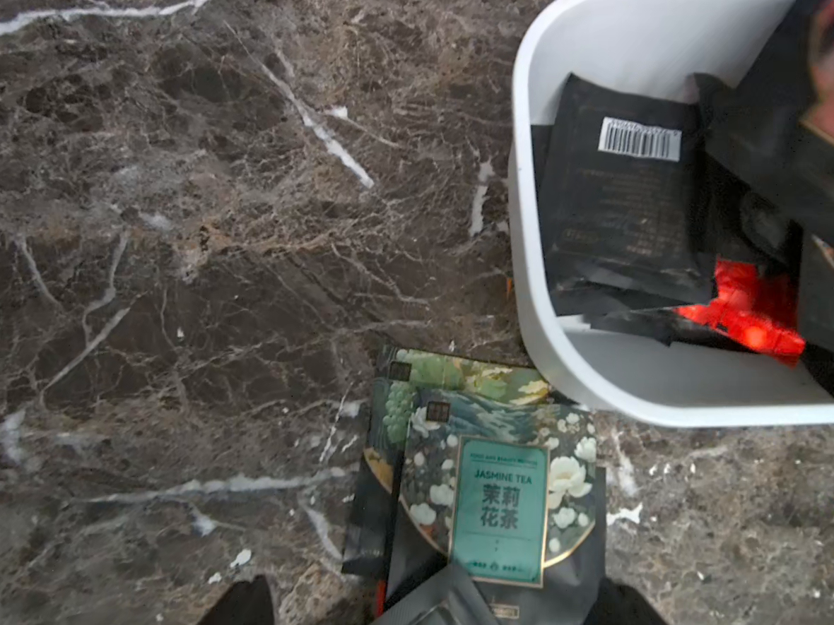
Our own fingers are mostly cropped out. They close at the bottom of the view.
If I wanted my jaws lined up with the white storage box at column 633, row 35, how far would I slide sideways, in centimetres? 8.4 centimeters to the right
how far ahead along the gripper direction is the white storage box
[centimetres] 18.3 centimeters
